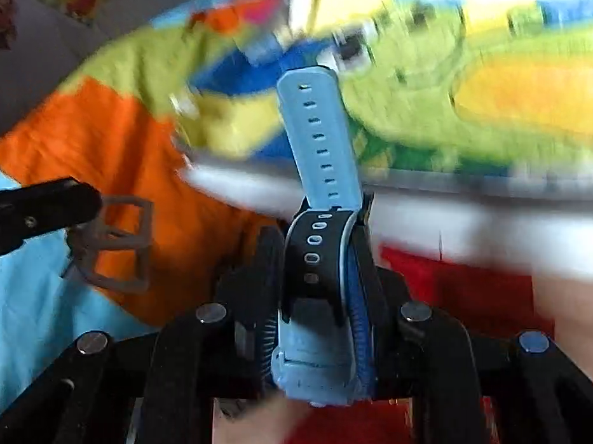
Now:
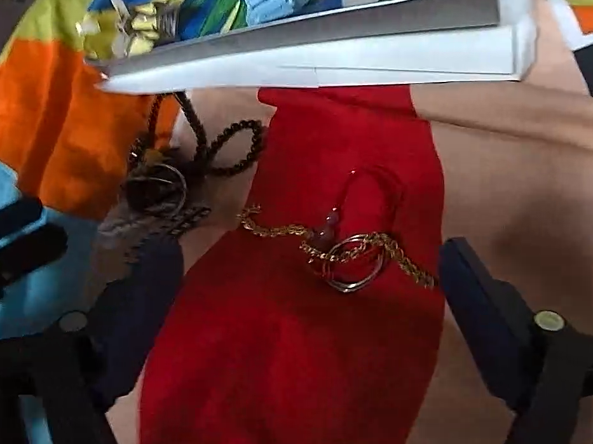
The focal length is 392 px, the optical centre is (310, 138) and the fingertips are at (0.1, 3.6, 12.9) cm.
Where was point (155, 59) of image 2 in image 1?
[258, 171]
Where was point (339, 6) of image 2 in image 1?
[498, 188]
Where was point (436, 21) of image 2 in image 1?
[571, 211]
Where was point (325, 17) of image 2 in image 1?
[481, 193]
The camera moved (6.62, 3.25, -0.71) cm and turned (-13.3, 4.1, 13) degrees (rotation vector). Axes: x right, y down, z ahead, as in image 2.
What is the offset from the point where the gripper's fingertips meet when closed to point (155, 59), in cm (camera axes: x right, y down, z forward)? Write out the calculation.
Match in image 1: (258, 171)
Lens distortion: too large to triangulate
Depth ≈ 27.9 cm
Right of the camera ≈ -11.9 cm
Down from the camera ≈ -6.1 cm
From the fingertips = (right, down, depth) - fingertips = (-11.9, -6.1, 27.9) - (0.1, 3.6, 12.9) = (-12.0, -9.7, 15.0) cm
Would the fingertips close on that exact spot? no
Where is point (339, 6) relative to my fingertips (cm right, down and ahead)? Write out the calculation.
Match in image 1: (498, 188)
Lens distortion: too large to triangulate
Depth ≈ 19.1 cm
Right of the camera ≈ 1.4 cm
Down from the camera ≈ -6.7 cm
From the fingertips = (right, down, depth) - fingertips = (1.4, -6.7, 19.1) - (0.1, 3.6, 12.9) = (1.3, -10.3, 6.2) cm
Would the fingertips close on that exact spot? no
